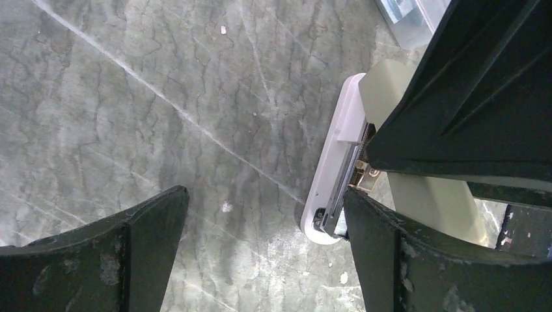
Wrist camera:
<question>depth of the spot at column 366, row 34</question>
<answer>177 millimeters.</answer>
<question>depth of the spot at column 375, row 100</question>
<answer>144 millimeters.</answer>
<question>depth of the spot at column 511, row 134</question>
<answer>70 millimeters.</answer>
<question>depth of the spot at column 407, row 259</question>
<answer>77 millimeters.</answer>
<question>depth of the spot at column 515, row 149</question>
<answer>68 millimeters.</answer>
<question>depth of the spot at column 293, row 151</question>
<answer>170 millimeters.</answer>
